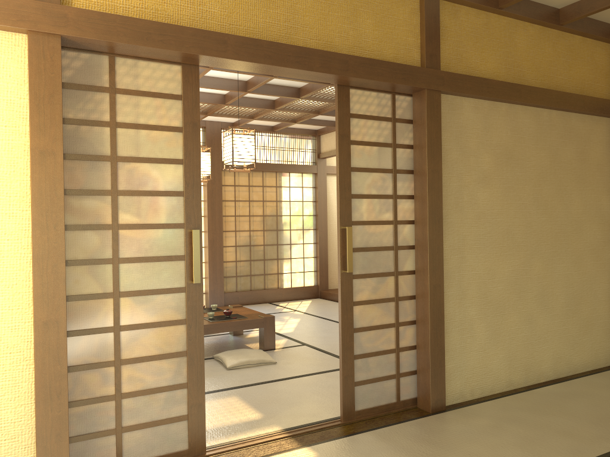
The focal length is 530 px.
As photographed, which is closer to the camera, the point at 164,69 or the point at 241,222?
the point at 164,69

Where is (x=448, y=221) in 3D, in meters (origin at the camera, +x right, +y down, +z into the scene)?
(1.03, -0.05, 3.79)

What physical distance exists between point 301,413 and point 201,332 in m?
1.09

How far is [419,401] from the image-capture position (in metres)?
3.74

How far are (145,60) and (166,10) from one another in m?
0.29

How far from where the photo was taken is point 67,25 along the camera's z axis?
2503 mm

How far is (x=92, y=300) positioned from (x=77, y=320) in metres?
0.12

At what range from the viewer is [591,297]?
4617 mm

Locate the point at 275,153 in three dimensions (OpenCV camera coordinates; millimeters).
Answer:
(-507, -1294, 9074)

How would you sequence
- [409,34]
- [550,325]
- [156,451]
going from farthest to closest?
[550,325]
[409,34]
[156,451]

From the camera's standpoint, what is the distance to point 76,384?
8.87ft

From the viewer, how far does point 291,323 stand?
7.00 m

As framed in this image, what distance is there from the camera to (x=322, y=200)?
9426 millimetres

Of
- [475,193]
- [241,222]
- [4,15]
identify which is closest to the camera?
[4,15]

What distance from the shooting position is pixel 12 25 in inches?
94.1

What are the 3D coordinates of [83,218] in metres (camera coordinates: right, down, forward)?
(-1.14, -0.05, 2.72)

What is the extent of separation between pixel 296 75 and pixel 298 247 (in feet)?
20.3

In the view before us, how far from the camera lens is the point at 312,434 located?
10.9 ft

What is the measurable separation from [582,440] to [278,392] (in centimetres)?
210

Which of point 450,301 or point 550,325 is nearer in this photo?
point 450,301

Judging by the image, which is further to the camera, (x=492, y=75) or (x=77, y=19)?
(x=492, y=75)

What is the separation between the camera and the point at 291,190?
9214 mm

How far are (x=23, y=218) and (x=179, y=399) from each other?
1.27 m
